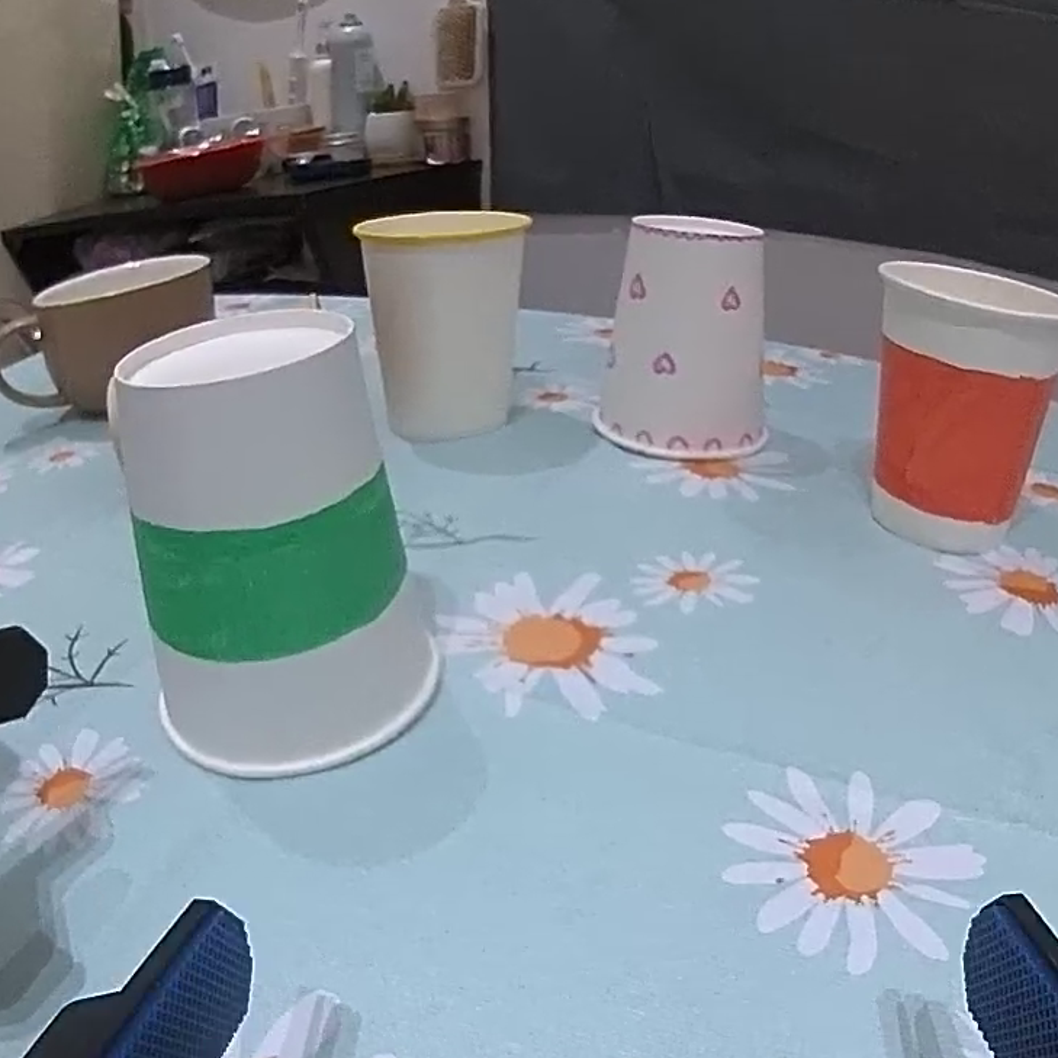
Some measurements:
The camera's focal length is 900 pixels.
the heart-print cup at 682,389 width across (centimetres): 5.9
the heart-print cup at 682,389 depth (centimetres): 33.7
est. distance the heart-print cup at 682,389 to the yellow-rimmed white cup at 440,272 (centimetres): 10.4
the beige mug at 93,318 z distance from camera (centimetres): 35.9
